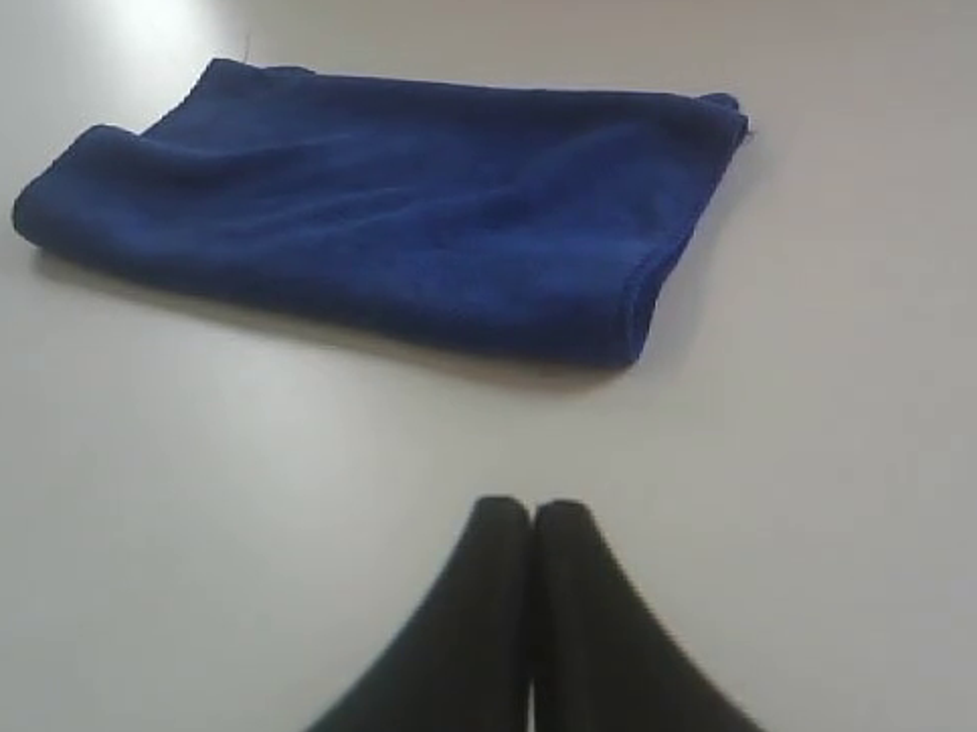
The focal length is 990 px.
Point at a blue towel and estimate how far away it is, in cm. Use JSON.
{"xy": [389, 213], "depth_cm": 41.9}
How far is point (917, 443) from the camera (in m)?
0.306
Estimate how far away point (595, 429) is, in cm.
32.8
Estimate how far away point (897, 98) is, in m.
0.460
